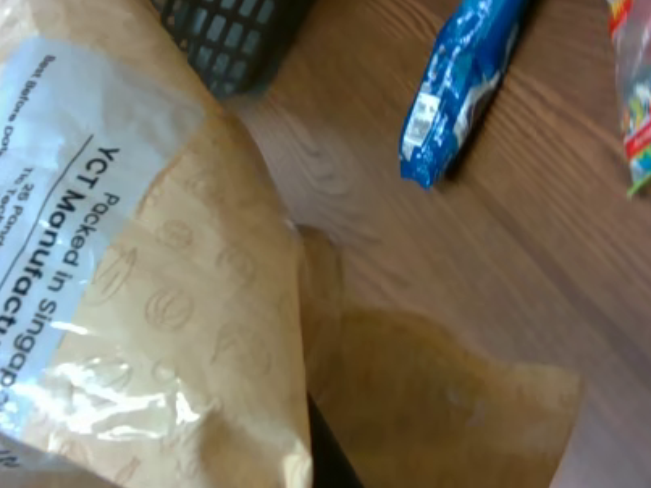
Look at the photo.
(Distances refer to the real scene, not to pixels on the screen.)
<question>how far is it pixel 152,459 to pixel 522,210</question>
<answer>about 12.9 inches</answer>
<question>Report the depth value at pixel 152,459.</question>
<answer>about 2.3 inches</answer>
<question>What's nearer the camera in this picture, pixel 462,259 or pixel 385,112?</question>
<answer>pixel 462,259</answer>
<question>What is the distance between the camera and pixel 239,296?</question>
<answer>about 2.8 inches</answer>
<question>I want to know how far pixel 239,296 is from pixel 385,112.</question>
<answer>about 16.4 inches</answer>
